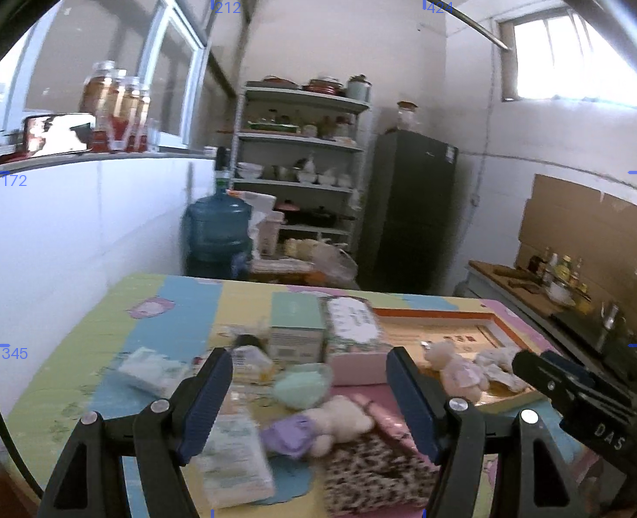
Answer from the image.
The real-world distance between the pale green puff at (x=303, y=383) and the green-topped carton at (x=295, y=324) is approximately 0.074 m.
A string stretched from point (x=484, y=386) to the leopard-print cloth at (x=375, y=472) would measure 0.207 m.
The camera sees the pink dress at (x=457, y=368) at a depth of 0.293 m.
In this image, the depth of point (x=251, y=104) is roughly 1.954 m.
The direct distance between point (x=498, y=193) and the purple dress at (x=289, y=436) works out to 2.074 m.
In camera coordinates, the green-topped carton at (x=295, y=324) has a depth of 0.295 m.
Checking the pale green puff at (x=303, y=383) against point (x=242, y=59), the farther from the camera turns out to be point (x=242, y=59).
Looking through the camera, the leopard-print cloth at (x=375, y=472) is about 0.170 m away.
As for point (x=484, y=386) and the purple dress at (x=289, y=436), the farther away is point (x=484, y=386).
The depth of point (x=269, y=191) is 2.144 m.
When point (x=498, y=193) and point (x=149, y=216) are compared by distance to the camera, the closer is point (x=149, y=216).
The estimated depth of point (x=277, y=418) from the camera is 0.237 m.
